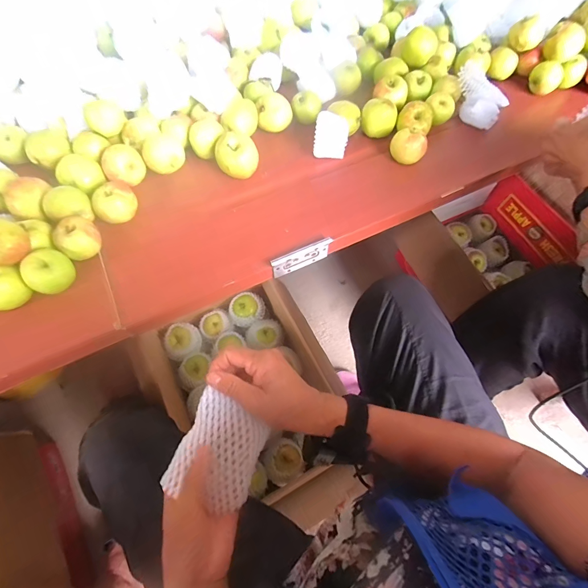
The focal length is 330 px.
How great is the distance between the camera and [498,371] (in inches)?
22.63

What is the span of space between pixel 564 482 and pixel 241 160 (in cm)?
56.4

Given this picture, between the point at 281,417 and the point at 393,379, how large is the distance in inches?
7.88

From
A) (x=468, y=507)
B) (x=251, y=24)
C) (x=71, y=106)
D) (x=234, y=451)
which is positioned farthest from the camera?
(x=251, y=24)

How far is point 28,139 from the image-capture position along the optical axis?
0.552m

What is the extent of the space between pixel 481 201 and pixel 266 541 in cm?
93.6

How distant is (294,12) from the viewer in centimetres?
72.3

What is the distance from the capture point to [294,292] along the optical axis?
0.964m

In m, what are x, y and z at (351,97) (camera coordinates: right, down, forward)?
(0.123, -0.423, 0.712)

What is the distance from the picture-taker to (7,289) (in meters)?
0.447

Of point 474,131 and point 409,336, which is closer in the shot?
point 409,336

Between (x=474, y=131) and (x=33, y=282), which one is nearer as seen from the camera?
(x=33, y=282)

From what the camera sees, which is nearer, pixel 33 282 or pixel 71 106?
pixel 33 282

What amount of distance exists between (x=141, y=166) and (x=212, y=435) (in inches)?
18.44

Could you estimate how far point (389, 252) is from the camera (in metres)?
0.976

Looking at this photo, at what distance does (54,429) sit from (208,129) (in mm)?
770

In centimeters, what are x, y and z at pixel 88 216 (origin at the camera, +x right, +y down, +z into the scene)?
(-32.0, -12.0, 51.7)

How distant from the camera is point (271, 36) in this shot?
27.64 inches

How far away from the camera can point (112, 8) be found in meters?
0.689

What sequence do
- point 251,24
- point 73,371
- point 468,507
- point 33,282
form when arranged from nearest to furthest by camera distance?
point 468,507 < point 33,282 < point 251,24 < point 73,371

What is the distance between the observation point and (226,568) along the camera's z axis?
0.282m

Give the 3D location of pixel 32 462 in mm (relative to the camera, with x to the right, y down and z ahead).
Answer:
(-481, 309, 608)

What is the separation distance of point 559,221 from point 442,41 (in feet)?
1.606
